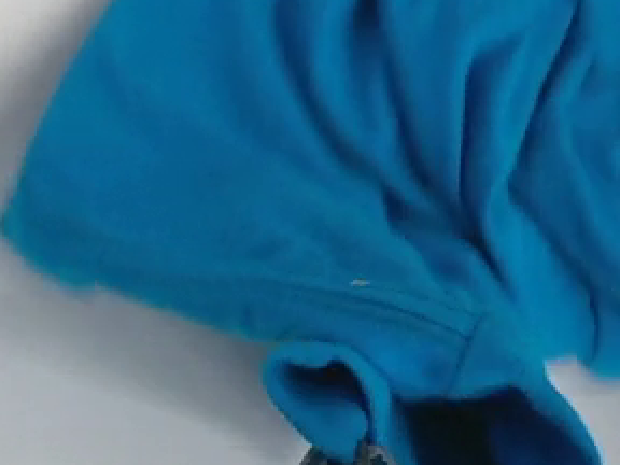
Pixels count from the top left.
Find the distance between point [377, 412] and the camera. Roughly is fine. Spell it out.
Twenty-three centimetres
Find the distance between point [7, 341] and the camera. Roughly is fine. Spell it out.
Twenty-five centimetres
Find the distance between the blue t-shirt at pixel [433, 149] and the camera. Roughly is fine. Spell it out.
Thirty centimetres
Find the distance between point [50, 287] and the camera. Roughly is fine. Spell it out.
Twenty-six centimetres
